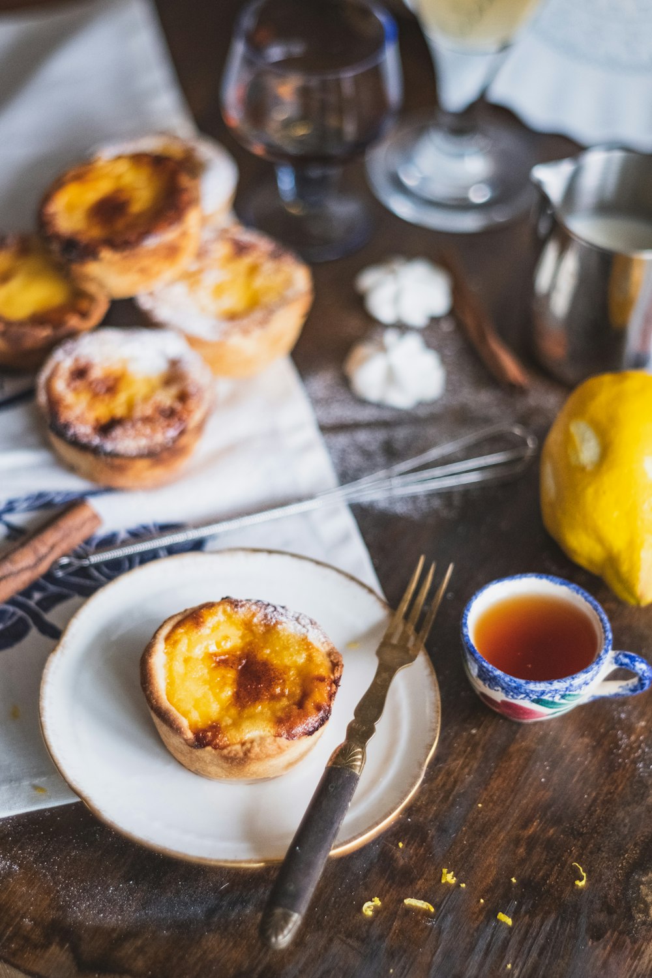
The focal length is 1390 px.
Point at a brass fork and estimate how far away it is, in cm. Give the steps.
Pixel: (348, 764)
Opposite edges: (269, 943), (433, 564)
Apparent size = sqrt((433 - 269)^2 + (943 - 564)^2) = 413 px
Actual size ≈ 15.3 cm
Depth = focal length * actual size / apparent size = 1390 * 15.3 / 413 = 51.5 cm
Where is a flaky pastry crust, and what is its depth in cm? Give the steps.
Pixel: (244, 692)
Opposite edges: (150, 711), (340, 668)
Apparent size = sqrt((340 - 150)^2 + (711 - 668)^2) = 195 px
Actual size ≈ 7.5 cm
Depth = focal length * actual size / apparent size = 1390 * 7.5 / 195 = 53.5 cm
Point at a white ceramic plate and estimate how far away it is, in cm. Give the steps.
Pixel: (187, 799)
Opposite edges: (43, 705), (439, 720)
Apparent size = sqrt((439 - 43)^2 + (720 - 705)^2) = 396 px
Actual size ≈ 15.7 cm
Depth = focal length * actual size / apparent size = 1390 * 15.7 / 396 = 55.1 cm
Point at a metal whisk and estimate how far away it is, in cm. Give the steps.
Pixel: (356, 491)
Opposite edges: (52, 569), (536, 444)
Apparent size = sqrt((536 - 52)^2 + (569 - 444)^2) = 500 px
Actual size ≈ 24.3 cm
Depth = focal length * actual size / apparent size = 1390 * 24.3 / 500 = 67.6 cm
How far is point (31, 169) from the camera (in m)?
0.820
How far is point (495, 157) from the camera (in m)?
0.852
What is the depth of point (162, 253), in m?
0.686
